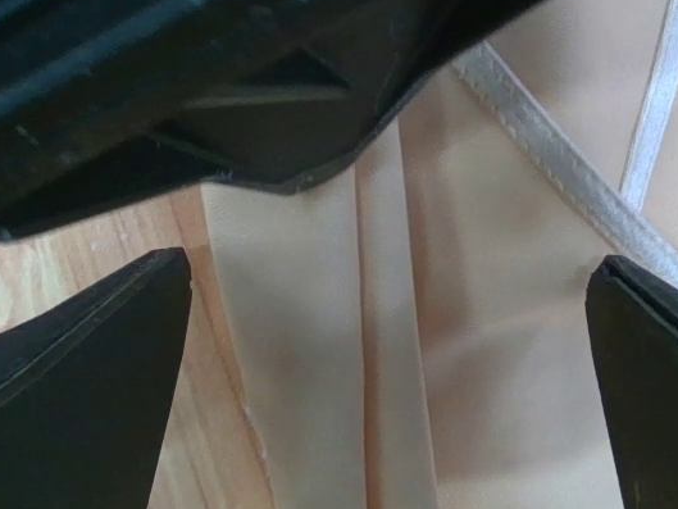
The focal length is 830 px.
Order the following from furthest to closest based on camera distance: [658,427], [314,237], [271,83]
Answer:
1. [314,237]
2. [658,427]
3. [271,83]

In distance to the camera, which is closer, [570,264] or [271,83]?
[271,83]

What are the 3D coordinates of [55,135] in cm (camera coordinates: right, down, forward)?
(-1.9, -0.8, 5.7)

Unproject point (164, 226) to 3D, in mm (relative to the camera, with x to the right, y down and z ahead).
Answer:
(-34, -6, 165)

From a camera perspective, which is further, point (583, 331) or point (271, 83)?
point (583, 331)

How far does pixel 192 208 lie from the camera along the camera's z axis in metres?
0.17

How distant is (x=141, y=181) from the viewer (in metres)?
0.09

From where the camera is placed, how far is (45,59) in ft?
0.17

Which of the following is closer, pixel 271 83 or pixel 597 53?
pixel 271 83

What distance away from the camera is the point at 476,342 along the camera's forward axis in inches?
6.99

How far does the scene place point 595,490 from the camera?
186 millimetres

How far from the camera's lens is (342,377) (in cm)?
17.5

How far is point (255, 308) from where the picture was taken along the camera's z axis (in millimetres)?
170

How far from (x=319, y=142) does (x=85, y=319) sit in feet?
0.13

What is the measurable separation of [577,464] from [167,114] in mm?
153

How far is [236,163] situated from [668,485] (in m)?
0.07

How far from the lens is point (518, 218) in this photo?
0.574 ft

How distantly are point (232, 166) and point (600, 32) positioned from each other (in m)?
0.10

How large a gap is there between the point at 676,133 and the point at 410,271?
6.7cm

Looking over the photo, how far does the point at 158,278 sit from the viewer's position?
13.8 cm

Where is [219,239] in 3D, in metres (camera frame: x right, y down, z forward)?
(-0.023, -0.003, 0.167)

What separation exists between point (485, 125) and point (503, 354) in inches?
1.95

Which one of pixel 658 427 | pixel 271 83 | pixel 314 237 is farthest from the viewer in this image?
pixel 314 237
